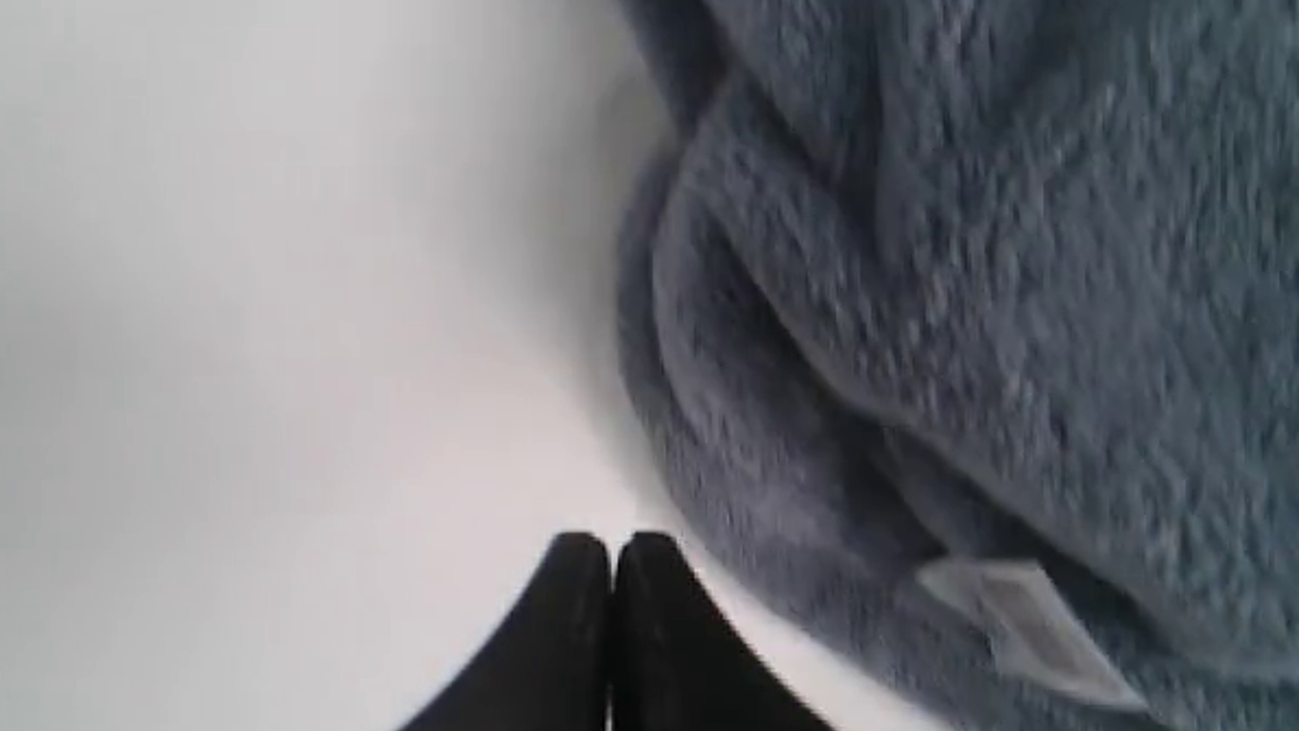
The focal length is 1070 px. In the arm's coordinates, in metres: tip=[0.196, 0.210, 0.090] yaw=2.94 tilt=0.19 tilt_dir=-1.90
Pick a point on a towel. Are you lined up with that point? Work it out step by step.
Towel: at (950, 212)
Where the gripper would land: (586, 449)
Offset right in the image ≈ 0.042 m
Offset up in the image ≈ 0.050 m
Image right, in the arm's axes = (cos(yaw), sin(yaw)) = (cos(2.94), sin(2.94)) = (-0.980, 0.200)
Image up, in the arm's axes = (-sin(yaw), cos(yaw)) = (-0.200, -0.980)
Move = offset right · image right + offset up · image up = 0.042 · (-0.980, 0.200) + 0.050 · (-0.200, -0.980) = (-0.051, -0.041) m
Goal = tip + move = (0.196, 0.210) + (-0.051, -0.041) = (0.145, 0.169) m
Length of the move = √((-0.051)² + (-0.041)²) = 0.065 m
Lined up (within 0.02 m)? 0.065 ≥ 0.02, so no
